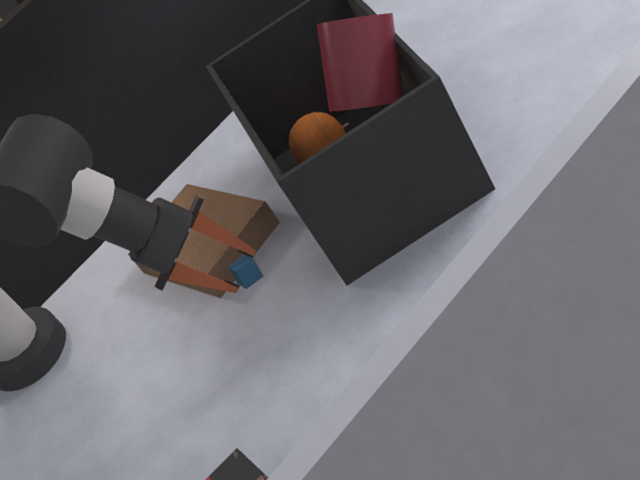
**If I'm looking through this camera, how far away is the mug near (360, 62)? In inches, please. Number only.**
47.7

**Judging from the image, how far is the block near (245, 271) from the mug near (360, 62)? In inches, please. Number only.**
10.2

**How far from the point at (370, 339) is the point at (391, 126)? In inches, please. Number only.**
8.9

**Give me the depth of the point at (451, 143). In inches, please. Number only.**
47.1

